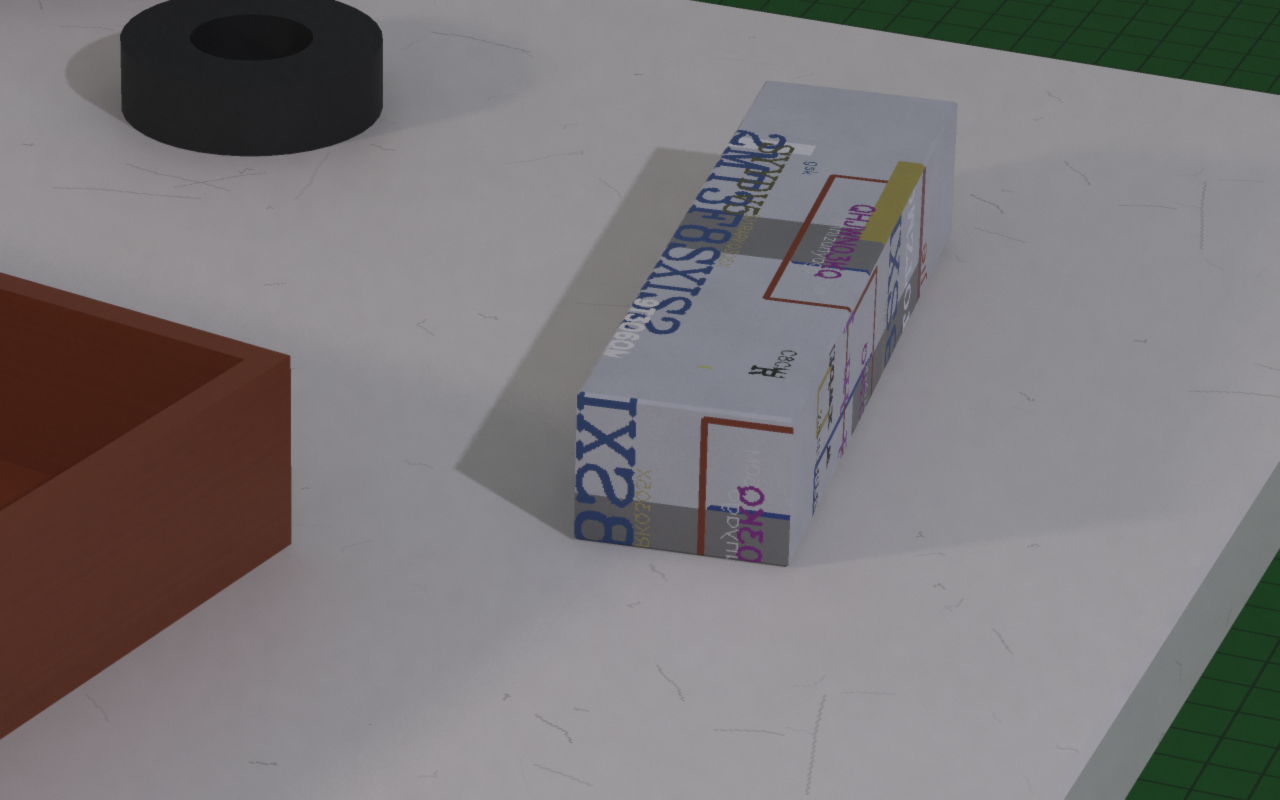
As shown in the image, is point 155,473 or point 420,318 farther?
point 420,318

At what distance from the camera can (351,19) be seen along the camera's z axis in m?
1.458

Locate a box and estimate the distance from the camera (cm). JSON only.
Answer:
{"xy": [765, 325], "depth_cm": 125.1}

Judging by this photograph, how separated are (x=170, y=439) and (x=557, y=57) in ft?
1.107

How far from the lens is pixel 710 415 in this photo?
1212 mm

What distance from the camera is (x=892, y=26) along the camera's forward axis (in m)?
3.517

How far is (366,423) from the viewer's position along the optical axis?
128.4 cm

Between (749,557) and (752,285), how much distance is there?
3.00 inches

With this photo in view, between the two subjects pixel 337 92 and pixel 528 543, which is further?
pixel 337 92

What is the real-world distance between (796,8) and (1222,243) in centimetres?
216.5

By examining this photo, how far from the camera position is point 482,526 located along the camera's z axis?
123.8 centimetres

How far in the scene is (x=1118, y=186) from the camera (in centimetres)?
141.8

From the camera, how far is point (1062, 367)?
4.330 ft

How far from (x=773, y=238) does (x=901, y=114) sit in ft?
0.272

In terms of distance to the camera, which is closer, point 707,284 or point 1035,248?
point 707,284

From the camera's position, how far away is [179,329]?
122.0 cm

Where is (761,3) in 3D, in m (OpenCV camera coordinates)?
(0.077, -0.252, 3.548)

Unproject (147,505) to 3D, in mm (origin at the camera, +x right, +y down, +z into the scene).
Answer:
(-104, 22, 1173)
